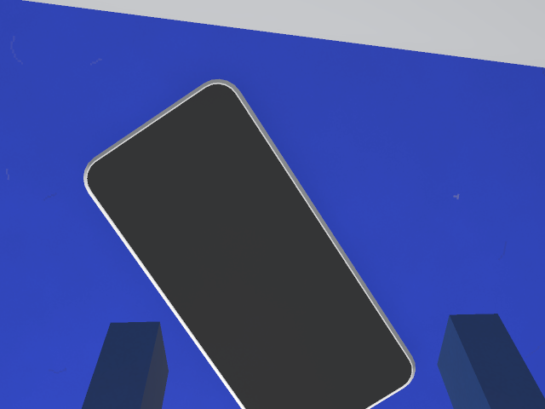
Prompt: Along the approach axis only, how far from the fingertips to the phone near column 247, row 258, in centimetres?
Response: 6 centimetres or so.

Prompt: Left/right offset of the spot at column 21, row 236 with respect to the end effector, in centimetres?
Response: Probably 11 centimetres to the left.

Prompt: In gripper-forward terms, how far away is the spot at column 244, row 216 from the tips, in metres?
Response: Around 0.07 metres to go.

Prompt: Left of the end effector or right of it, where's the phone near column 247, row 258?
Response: Left.

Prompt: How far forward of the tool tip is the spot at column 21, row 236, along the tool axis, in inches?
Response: 3 inches.

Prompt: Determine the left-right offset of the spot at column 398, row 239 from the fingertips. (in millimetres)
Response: Roughly 46 millimetres to the right for the spot at column 398, row 239.

